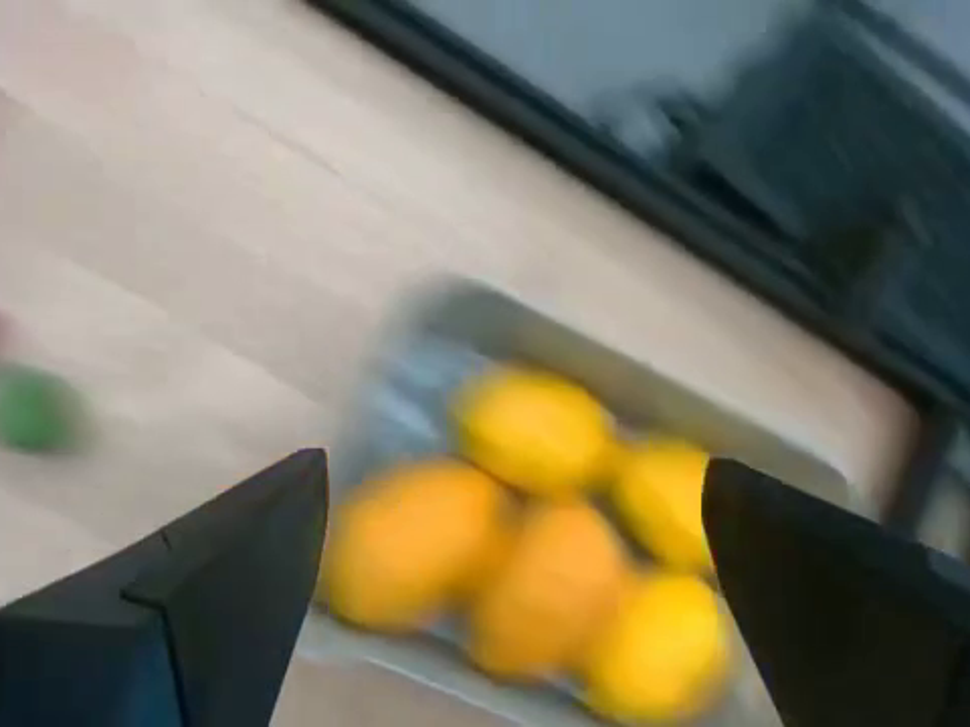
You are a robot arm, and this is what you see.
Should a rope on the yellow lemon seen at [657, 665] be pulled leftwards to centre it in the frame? Yes
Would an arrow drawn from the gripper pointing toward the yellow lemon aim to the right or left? Right
